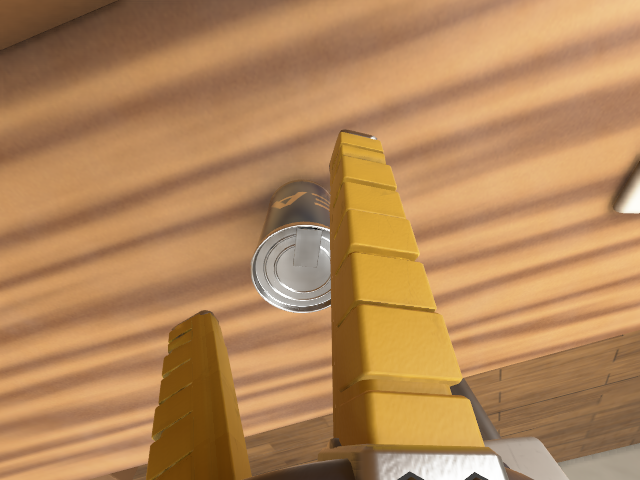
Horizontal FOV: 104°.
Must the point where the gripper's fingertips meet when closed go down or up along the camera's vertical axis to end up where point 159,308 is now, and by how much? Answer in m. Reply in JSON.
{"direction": "down", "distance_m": 0.050}

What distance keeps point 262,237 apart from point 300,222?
0.026 m

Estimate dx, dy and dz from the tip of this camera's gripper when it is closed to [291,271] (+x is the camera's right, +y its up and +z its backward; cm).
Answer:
(-1.5, 0.6, -1.0)

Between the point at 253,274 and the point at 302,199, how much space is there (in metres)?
0.061

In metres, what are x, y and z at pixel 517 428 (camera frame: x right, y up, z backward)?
(1.554, -1.483, -1.980)

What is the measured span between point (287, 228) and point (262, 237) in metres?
0.020

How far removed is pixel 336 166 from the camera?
0.087m

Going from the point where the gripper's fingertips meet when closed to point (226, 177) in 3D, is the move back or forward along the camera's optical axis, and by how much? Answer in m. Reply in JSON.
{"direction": "forward", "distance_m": 0.076}

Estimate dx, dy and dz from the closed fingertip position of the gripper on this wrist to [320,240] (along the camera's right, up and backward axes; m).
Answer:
(0.002, 0.024, 0.000)

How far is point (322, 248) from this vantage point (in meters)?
0.143

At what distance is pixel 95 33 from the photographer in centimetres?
16.7

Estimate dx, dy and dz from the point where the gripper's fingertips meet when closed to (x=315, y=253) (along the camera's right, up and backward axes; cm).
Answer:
(-0.1, 1.7, -0.3)

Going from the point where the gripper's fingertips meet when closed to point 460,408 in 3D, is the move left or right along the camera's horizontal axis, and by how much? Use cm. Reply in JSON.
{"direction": "right", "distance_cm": 2.3}

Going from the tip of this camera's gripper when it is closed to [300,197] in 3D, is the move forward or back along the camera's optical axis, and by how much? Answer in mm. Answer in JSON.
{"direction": "forward", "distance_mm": 36}

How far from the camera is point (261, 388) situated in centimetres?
34.5

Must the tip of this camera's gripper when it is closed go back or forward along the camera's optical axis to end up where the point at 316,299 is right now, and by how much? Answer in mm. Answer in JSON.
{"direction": "forward", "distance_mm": 21}

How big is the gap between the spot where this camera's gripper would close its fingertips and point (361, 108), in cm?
14.6

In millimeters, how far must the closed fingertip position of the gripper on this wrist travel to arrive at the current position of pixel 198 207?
147

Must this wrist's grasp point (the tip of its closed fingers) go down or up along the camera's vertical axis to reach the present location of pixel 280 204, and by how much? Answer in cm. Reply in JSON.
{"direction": "up", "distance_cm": 4.9}

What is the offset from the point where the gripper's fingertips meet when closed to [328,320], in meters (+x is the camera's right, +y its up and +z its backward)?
(0.012, -0.071, -0.159)
